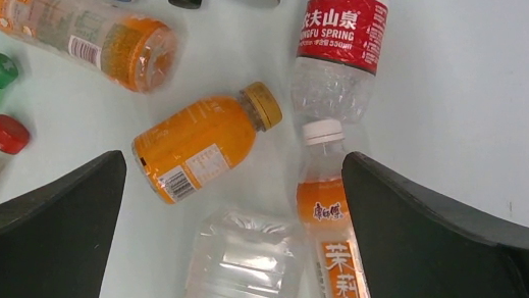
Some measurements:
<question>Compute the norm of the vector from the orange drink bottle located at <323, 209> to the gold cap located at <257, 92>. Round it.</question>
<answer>0.10 m</answer>
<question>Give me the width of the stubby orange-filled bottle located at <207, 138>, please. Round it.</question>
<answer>0.06 m</answer>
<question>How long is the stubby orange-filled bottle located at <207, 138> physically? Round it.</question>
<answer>0.12 m</answer>
